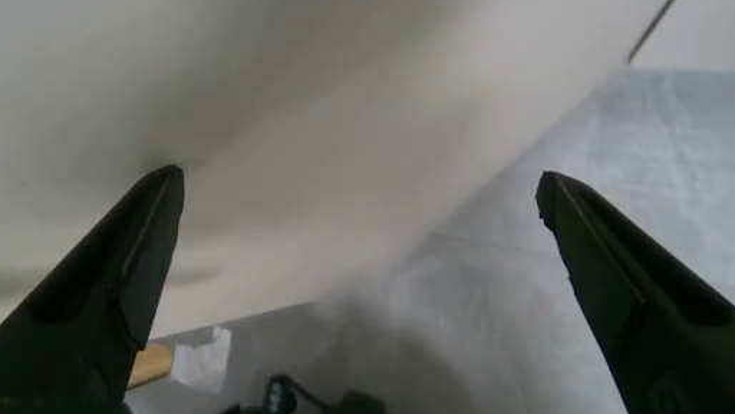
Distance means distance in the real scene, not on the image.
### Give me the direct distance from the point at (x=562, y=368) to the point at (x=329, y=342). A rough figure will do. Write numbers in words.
Twelve inches

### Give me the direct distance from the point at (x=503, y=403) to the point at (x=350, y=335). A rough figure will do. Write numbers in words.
Eight inches

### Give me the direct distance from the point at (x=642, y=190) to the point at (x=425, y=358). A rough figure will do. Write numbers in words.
Thirteen inches

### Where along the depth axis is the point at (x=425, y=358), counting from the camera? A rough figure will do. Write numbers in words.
Twenty-five inches

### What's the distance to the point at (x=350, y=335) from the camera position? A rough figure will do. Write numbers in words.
Twenty-seven inches

